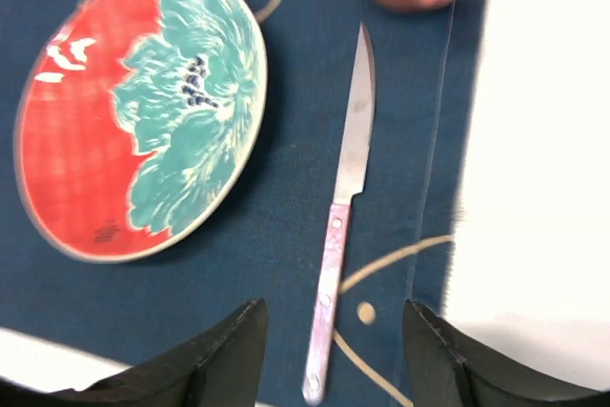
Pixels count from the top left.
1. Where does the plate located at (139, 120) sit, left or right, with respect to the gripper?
left
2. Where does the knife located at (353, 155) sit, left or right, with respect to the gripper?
right
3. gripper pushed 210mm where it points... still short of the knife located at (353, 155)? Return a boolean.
false
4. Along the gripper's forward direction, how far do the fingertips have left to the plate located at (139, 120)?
19.1cm
